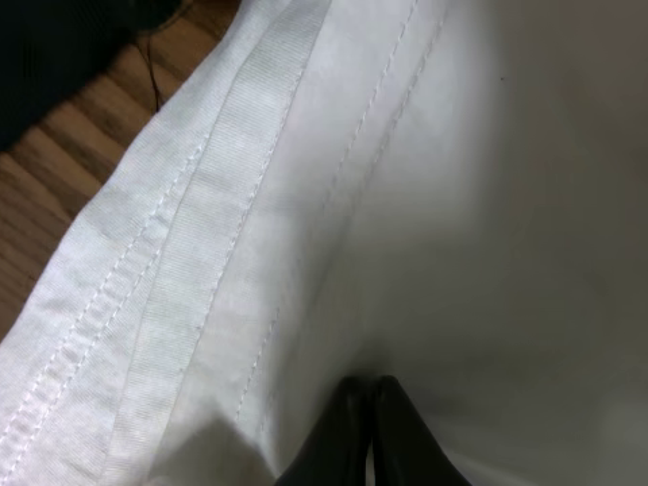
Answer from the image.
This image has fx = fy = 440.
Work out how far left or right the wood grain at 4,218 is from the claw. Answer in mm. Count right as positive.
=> -82
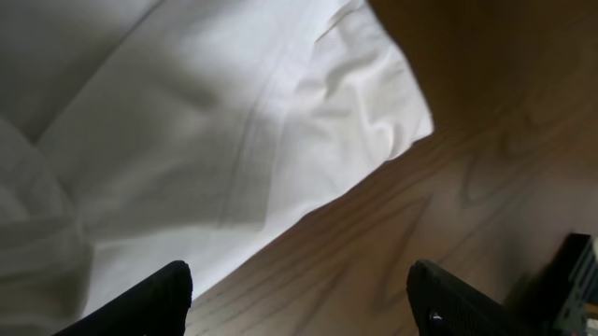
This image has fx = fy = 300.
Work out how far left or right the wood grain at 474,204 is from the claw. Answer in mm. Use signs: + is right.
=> 178
